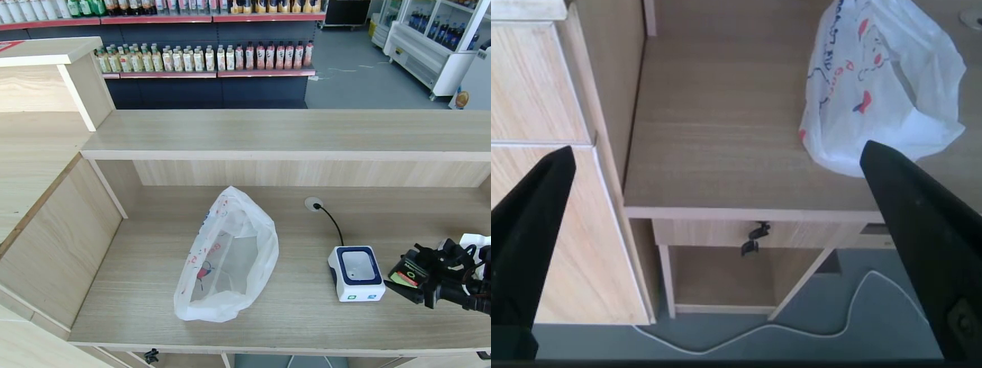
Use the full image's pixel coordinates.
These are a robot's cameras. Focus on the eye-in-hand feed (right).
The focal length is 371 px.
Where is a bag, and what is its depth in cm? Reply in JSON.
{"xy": [885, 70], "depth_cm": 38.9}
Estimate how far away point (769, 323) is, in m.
1.059
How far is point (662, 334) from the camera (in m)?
1.037
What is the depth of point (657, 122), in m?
0.521
